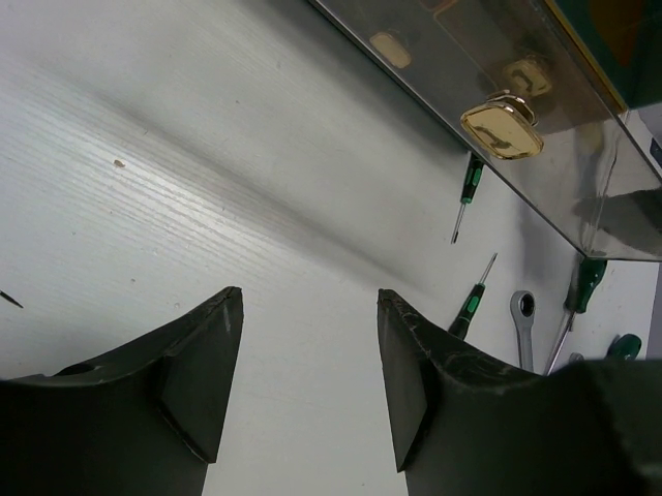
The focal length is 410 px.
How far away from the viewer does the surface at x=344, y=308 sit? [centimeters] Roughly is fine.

The surface at x=344, y=308 sits about 37 centimeters away.

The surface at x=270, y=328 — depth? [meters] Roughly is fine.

About 0.33 meters.

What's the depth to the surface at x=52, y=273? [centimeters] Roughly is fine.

25 centimeters or so.

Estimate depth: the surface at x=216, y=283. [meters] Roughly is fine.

Depth: 0.31 meters.

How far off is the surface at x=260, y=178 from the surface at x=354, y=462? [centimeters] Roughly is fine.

27 centimeters

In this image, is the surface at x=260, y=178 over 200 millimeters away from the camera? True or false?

true

